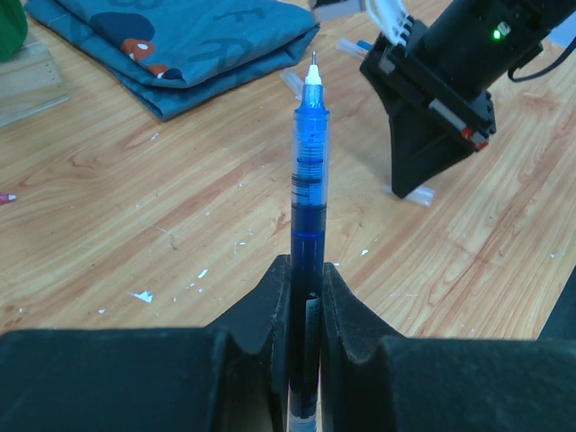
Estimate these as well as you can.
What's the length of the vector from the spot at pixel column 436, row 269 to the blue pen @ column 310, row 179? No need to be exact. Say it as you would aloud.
Twenty-four centimetres.

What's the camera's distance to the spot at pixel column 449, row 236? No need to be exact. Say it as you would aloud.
Thirty-two centimetres.

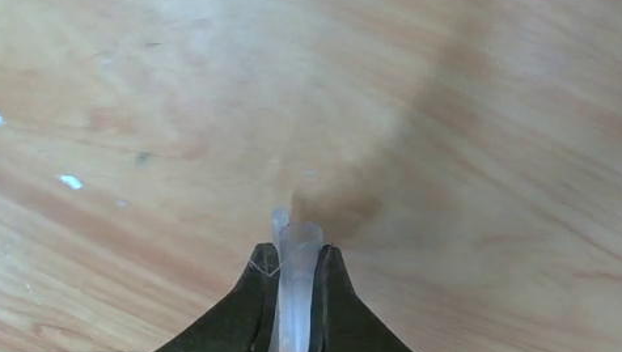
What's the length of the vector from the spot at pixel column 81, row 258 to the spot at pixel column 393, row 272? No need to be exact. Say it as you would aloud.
Ten centimetres.

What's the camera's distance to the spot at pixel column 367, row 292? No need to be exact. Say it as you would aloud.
Sixteen centimetres.

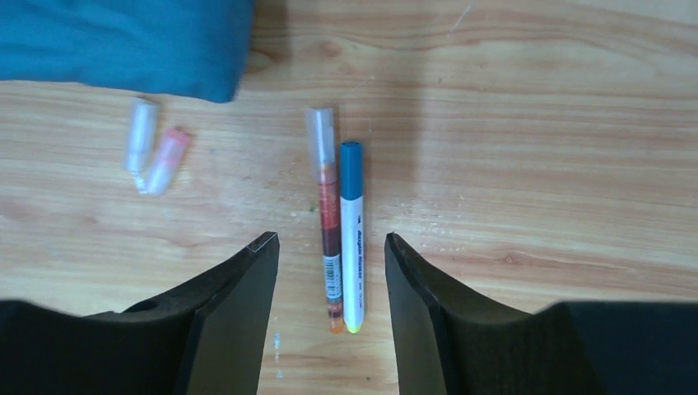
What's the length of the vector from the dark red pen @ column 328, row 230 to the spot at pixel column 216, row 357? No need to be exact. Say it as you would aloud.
Thirteen centimetres.

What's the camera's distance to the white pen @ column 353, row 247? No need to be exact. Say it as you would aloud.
Twenty centimetres.

